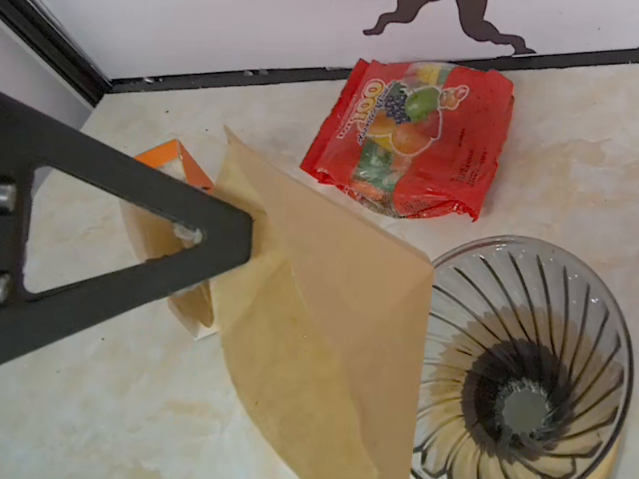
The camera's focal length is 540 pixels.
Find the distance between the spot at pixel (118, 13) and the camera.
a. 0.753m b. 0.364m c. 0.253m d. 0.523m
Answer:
a. 0.753m
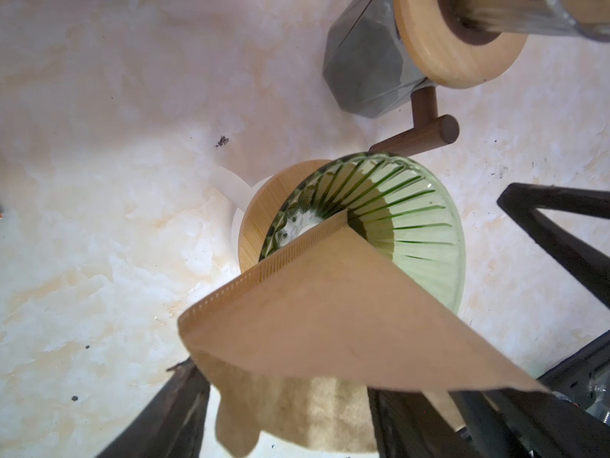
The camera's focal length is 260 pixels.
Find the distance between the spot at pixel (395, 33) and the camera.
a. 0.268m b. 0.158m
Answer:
b. 0.158m
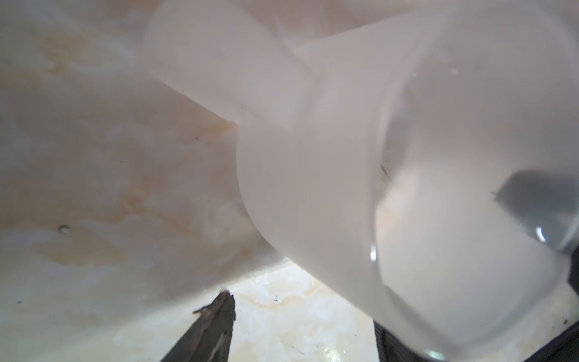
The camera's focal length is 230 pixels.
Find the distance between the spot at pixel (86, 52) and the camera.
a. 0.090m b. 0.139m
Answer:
a. 0.090m
